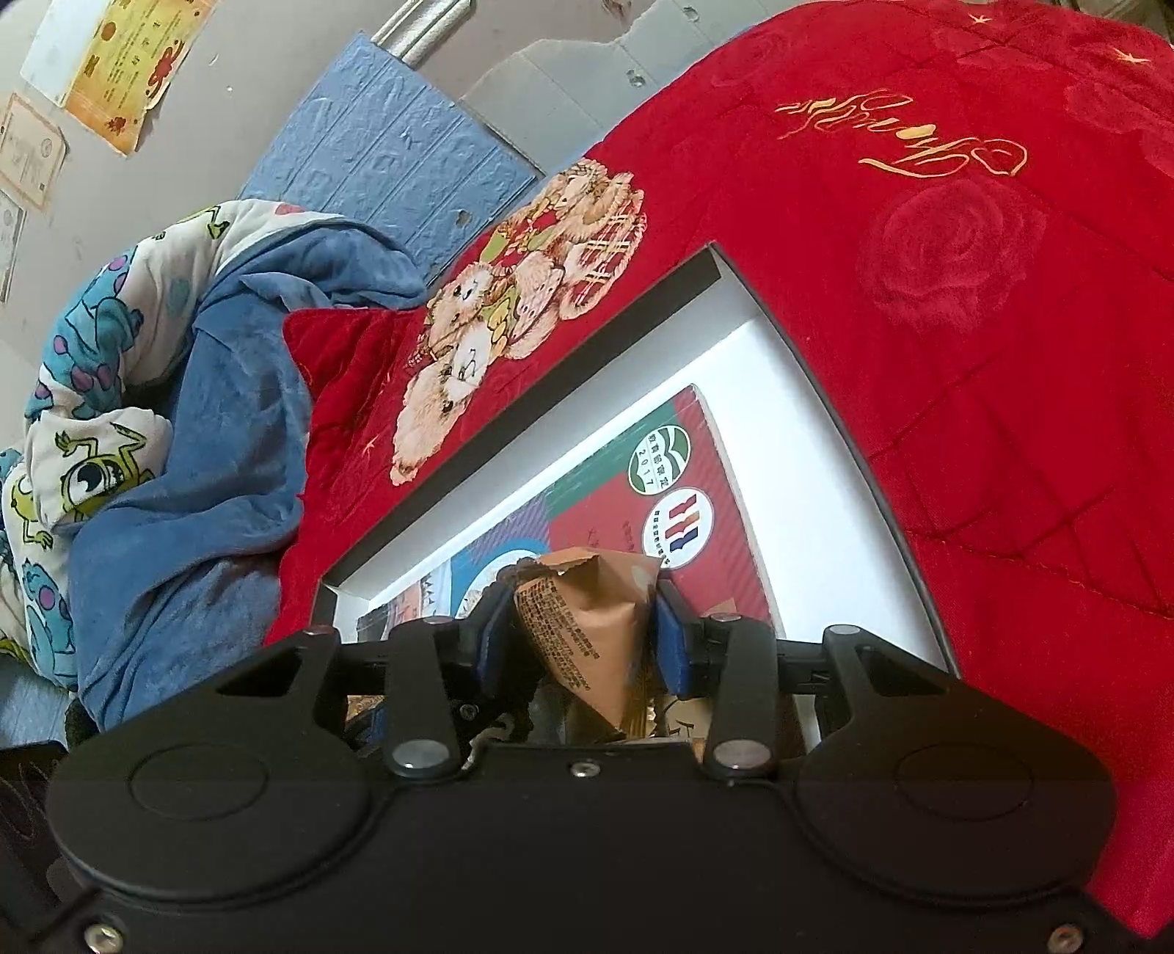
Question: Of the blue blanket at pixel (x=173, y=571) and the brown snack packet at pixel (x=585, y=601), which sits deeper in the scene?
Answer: blue blanket

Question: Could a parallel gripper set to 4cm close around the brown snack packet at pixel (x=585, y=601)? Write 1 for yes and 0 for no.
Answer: 1

